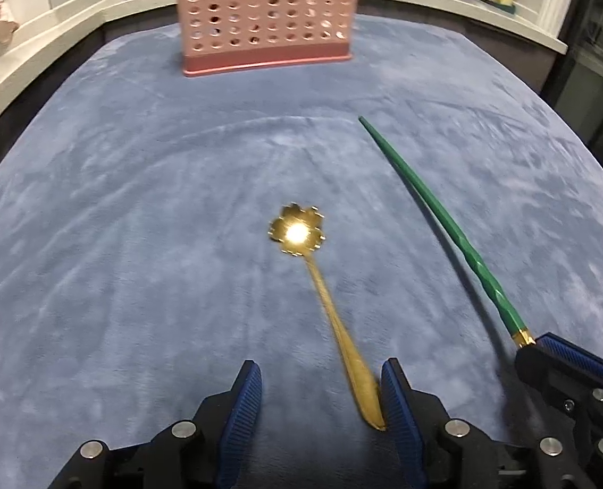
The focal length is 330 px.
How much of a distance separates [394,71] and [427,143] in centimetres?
14.3

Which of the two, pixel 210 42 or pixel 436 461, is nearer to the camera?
pixel 436 461

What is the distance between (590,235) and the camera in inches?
7.62

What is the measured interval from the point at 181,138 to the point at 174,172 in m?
0.040

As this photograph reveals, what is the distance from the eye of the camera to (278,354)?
140mm

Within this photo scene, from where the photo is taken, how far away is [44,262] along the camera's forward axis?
16.6 cm

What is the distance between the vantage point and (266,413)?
124 mm

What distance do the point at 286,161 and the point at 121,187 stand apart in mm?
117

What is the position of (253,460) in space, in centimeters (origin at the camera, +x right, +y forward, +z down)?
(-2.1, 11.2, 8.8)

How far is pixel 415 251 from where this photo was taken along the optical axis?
0.175 meters

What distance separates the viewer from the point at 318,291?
0.159 meters

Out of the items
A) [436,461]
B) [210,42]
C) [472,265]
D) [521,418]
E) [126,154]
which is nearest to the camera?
[436,461]

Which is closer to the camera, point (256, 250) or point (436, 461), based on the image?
point (436, 461)

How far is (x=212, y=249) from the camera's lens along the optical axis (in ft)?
0.567

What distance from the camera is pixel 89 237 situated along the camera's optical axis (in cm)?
17.7

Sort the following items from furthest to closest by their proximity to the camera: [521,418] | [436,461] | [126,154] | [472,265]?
1. [126,154]
2. [472,265]
3. [521,418]
4. [436,461]

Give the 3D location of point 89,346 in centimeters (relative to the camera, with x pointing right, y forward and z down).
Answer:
(-11.1, 13.7, 4.9)

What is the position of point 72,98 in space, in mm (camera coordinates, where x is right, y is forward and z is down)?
(-287, 305, -192)

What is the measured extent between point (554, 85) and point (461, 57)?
800mm

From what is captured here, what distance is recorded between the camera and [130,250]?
0.563 feet

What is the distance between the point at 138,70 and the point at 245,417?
0.409 m

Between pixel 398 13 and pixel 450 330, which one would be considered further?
pixel 398 13

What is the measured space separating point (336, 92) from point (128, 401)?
0.940 feet
